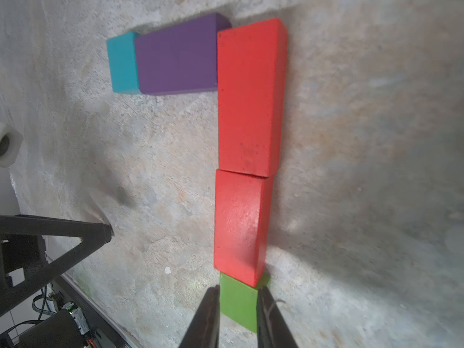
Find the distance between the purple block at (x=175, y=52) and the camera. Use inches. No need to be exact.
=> Roughly 4 in
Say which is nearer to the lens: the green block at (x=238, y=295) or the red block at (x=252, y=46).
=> The red block
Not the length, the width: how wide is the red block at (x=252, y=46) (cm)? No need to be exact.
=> Roughly 3 cm
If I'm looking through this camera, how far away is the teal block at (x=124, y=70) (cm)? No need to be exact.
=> Roughly 13 cm
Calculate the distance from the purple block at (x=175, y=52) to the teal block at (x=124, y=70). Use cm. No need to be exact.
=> Roughly 5 cm
